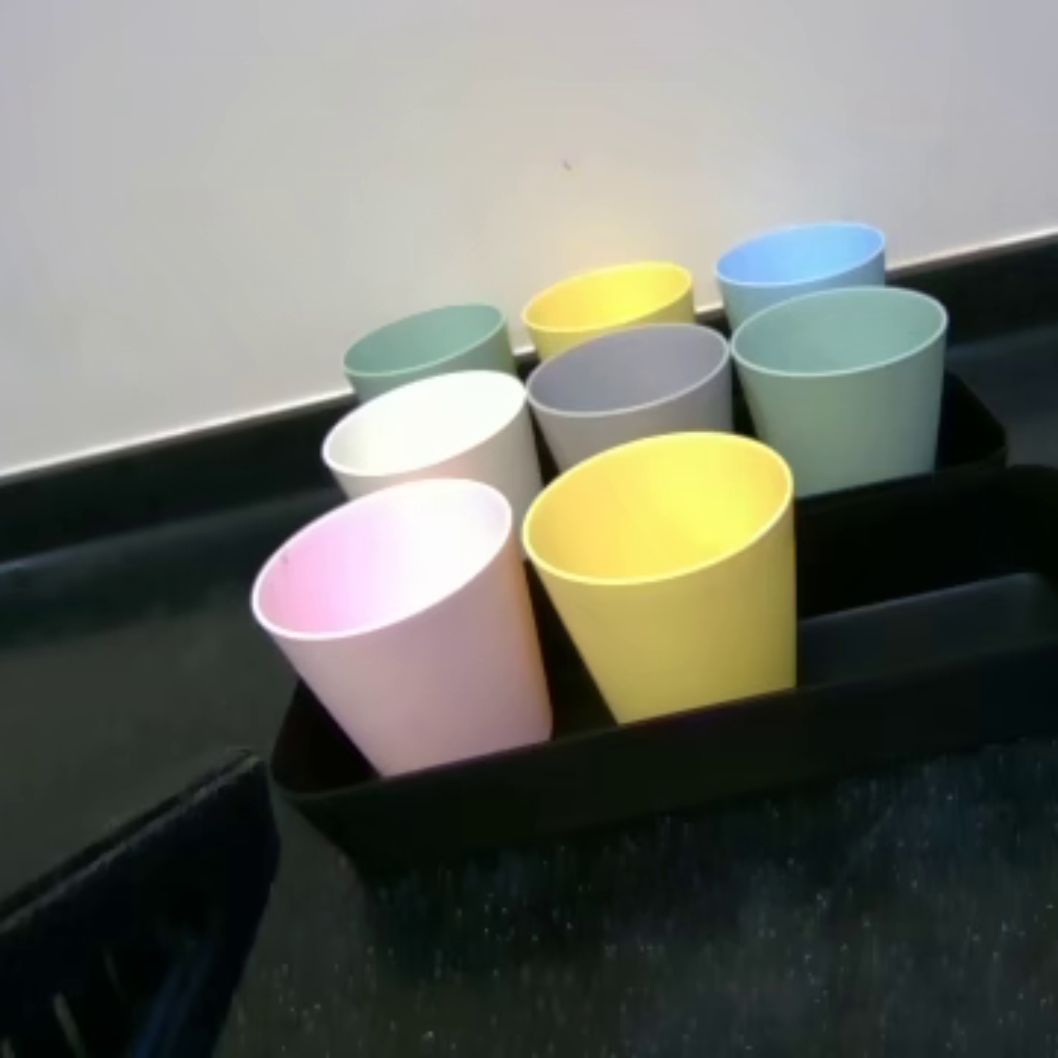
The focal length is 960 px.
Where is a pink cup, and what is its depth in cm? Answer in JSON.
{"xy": [409, 615], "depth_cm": 24.5}
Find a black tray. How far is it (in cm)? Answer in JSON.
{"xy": [991, 589], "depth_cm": 34.3}
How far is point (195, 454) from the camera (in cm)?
51.9
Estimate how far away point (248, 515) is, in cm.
52.5
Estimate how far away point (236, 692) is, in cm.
39.0
